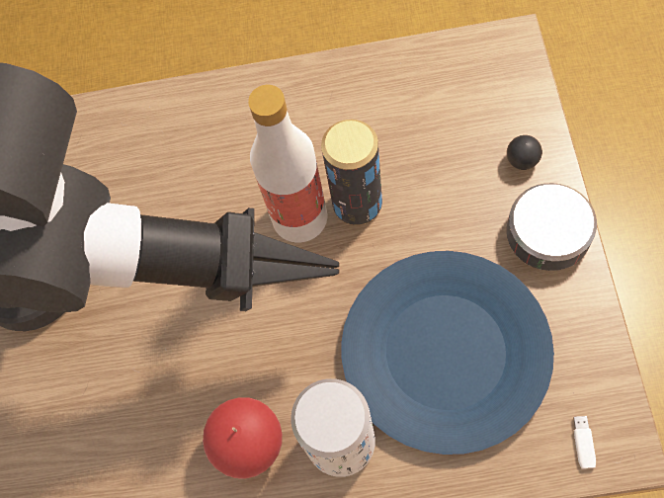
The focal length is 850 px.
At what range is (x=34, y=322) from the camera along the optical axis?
2.847 feet

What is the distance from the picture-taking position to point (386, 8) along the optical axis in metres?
1.752

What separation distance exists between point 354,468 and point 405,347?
0.134 meters

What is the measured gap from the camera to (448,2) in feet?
5.723

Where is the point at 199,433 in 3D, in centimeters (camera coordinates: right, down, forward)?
(-13.0, 18.1, 83.2)

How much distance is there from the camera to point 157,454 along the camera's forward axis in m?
0.828

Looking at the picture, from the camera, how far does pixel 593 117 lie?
161.6 cm

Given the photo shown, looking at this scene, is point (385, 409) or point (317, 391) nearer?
point (317, 391)

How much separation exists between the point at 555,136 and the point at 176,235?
1.487 feet

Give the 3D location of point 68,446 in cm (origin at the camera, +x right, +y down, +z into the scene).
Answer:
(-26.1, 19.6, 83.8)

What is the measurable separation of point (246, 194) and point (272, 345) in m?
0.175

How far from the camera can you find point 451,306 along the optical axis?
2.808ft

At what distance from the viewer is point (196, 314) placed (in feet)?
2.886

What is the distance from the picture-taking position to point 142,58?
5.765ft

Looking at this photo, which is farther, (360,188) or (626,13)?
(626,13)

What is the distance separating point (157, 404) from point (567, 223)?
1.458 feet

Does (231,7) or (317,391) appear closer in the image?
(317,391)
